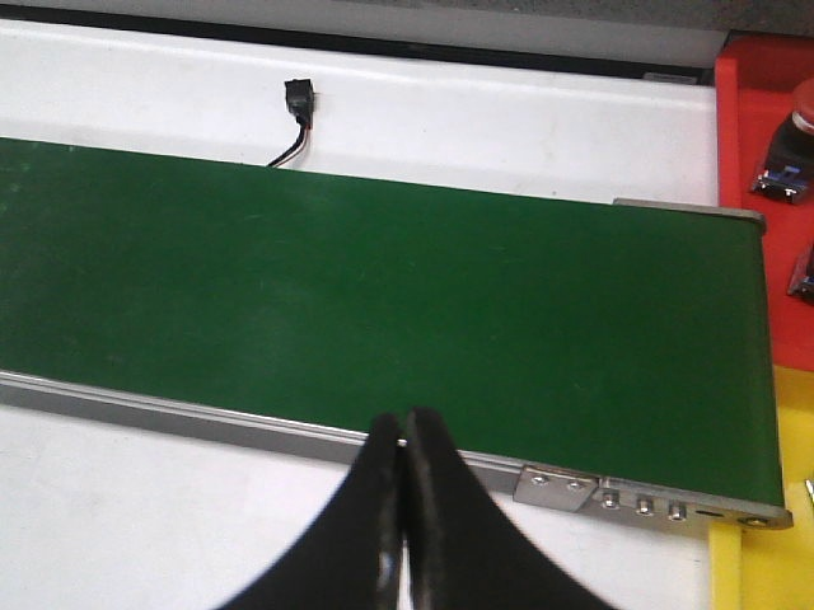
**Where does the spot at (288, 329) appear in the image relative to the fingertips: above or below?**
above

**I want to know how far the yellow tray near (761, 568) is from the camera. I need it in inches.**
12.4

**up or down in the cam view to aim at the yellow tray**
down

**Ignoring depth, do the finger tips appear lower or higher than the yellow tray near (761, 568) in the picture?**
higher

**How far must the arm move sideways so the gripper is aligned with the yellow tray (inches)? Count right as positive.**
+6.9

